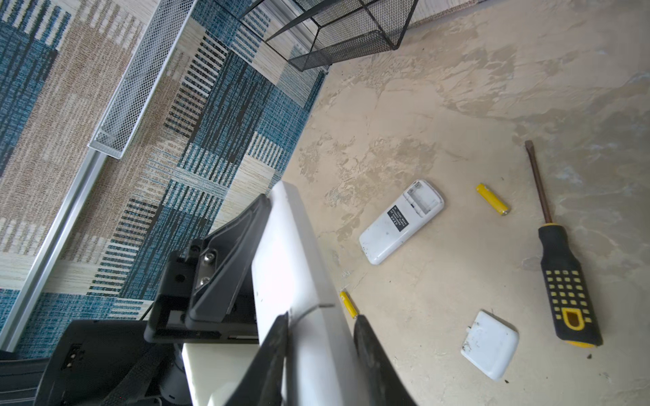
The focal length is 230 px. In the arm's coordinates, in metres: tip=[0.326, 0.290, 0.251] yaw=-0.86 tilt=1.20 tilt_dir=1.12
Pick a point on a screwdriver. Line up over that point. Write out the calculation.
Screwdriver: pixel (572, 309)
Where the gripper would land: (480, 342)
Error right in the image ~ 0.078 m
Error up in the image ~ 0.019 m
Image right, in the arm's axes = (cos(yaw), sin(yaw)) = (cos(-0.86), sin(-0.86)) = (0.652, -0.758)
Image up, in the arm's axes = (-sin(yaw), cos(yaw)) = (0.758, 0.652)
Move = error right * image right + error up * image up = 0.078 * (0.652, -0.758) + 0.019 * (0.758, 0.652) = (0.065, -0.047) m
Goal = tip + move = (0.326, 0.290) + (0.065, -0.047) = (0.391, 0.243) m
Distance to move = sqrt(0.065**2 + (-0.047)**2) = 0.080 m
Already lined up (within 0.02 m)? 0.080 >= 0.02, so no
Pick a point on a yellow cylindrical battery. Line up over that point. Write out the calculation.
Yellow cylindrical battery: pixel (491, 198)
Where the gripper would land: (480, 342)
Error right in the image ~ 0.058 m
Error up in the image ~ 0.133 m
Image right, in the arm's axes = (cos(yaw), sin(yaw)) = (cos(-0.86), sin(-0.86)) = (0.652, -0.758)
Image up, in the arm's axes = (-sin(yaw), cos(yaw)) = (0.758, 0.652)
Move = error right * image right + error up * image up = 0.058 * (0.652, -0.758) + 0.133 * (0.758, 0.652) = (0.139, 0.043) m
Goal = tip + move = (0.326, 0.290) + (0.139, 0.043) = (0.465, 0.333) m
Distance to move = sqrt(0.139**2 + 0.043**2) = 0.145 m
Already lined up (within 0.02 m)? 0.145 >= 0.02, so no
